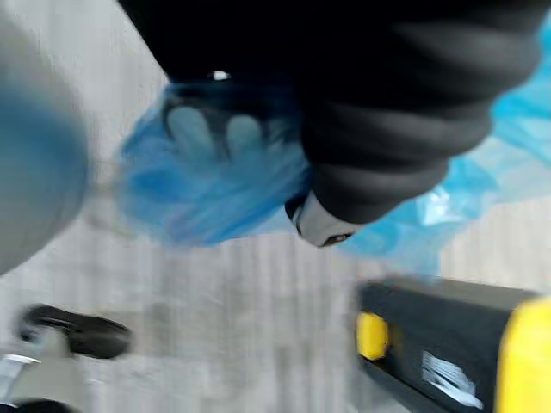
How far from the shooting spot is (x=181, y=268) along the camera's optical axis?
0.577m

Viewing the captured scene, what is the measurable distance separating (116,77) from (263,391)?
30.58 inches

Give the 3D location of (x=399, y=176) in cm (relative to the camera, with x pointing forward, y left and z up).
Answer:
(6.0, -2.7, 0.8)

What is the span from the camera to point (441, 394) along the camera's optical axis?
0.530 m

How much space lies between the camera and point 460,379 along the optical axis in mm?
492

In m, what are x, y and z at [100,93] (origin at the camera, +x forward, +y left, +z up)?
(0.503, 0.352, 0.232)

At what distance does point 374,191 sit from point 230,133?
0.052 meters

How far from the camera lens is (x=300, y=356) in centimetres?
68.8

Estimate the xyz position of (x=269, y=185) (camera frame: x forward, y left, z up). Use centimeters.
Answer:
(10.3, 0.5, 1.1)

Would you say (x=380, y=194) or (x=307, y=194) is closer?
(x=380, y=194)

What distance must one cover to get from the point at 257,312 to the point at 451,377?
16.60 inches

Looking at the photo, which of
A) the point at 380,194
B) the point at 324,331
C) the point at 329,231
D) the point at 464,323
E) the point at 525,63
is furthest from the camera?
the point at 324,331

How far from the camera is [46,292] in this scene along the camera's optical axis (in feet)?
1.552

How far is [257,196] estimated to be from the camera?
0.109 metres

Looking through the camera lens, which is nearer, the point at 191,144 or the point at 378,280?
the point at 191,144

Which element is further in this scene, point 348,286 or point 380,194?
point 348,286

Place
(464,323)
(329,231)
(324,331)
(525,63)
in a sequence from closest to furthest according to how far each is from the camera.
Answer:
(525,63), (329,231), (464,323), (324,331)

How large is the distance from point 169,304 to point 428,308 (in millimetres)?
573

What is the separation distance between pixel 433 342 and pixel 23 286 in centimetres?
79.2

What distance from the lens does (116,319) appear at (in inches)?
20.80

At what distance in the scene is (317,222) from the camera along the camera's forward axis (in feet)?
0.299

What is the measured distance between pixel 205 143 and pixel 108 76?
579 millimetres

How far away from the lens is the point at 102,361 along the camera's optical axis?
1.689 feet
